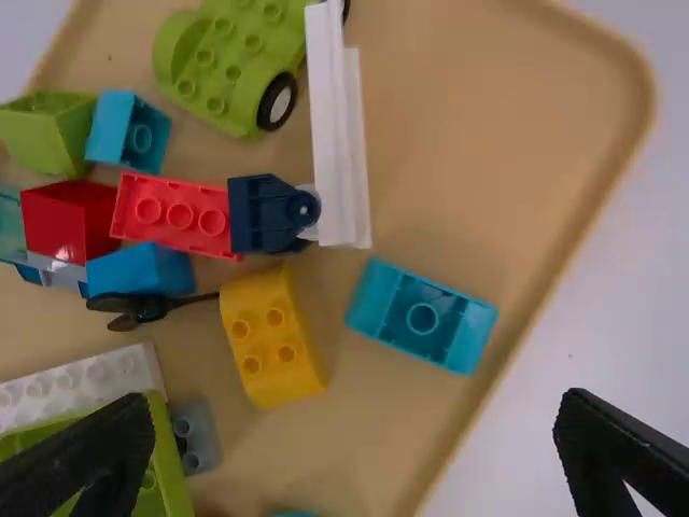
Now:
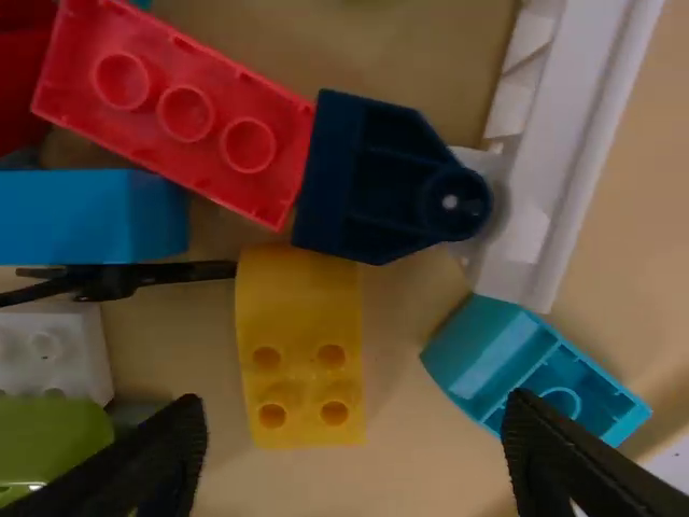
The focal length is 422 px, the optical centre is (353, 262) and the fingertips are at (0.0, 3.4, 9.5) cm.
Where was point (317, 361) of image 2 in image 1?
[268, 324]
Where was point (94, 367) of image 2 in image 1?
[152, 373]
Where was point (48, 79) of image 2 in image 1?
[116, 218]
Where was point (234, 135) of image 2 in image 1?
[203, 219]
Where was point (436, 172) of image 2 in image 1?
[286, 197]
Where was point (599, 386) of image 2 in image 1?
[446, 297]
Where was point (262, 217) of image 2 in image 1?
[225, 255]
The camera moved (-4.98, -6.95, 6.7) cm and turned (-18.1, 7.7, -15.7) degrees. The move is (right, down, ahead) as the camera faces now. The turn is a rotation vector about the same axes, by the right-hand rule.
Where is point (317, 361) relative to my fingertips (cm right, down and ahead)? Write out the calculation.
Same point in image 1: (268, 324)
Lens distortion: small
Without the rotation = (268, 324) rotated by (18.1, -7.7, 15.7) degrees = (210, 156)
Disparity in y = 156 - 361 = -205 px
Pixels from centre = 156 - 262 = -106 px
Depth = (focal length * move down - pixels from centre * move ahead) / disparity = (422 * (-6.95) - (-106) * 6.7) / (-205) = (-2932.9 - (-710.2)) / (-205) = -2222.7 / (-205) = 10.8 cm
Right of the camera = (x - centre x) * depth / focal length = (317 - 353) * 10.8 / 422 = -0.9 cm
Down from the camera = (y - centre y) * depth / focal length = (361 - 262) * 10.8 / 422 = 2.5 cm
From the fingertips = (right, down, depth) - fingertips = (-0.9, 2.5, 10.8) - (0.0, 3.4, 9.5) = (-0.9, -0.9, 1.3) cm
If I closed now, would that point be between the fingertips? no
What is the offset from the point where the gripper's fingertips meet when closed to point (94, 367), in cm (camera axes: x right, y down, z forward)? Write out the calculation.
Same point in image 1: (152, 373)
Lens distortion: small
Without the rotation = (152, 373) rotated by (18.1, -7.7, 15.7) degrees = (75, 172)
Disparity in y = 172 - 367 = -195 px
Pixels from centre = 172 - 262 = -90 px
Depth = (focal length * move down - pixels from centre * move ahead) / disparity = (422 * (-6.95) - (-90) * 6.7) / (-195) = (-2932.9 - (-603)) / (-195) = -2329.9 / (-195) = 11.9 cm
Right of the camera = (x - centre x) * depth / focal length = (94 - 353) * 11.9 / 422 = -7.3 cm
Down from the camera = (y - centre y) * depth / focal length = (367 - 262) * 11.9 / 422 = 3.0 cm
From the fingertips = (right, down, depth) - fingertips = (-7.3, 3.0, 11.9) - (0.0, 3.4, 9.5) = (-7.3, -0.4, 2.4) cm
If I closed now, would that point be between the fingertips? no
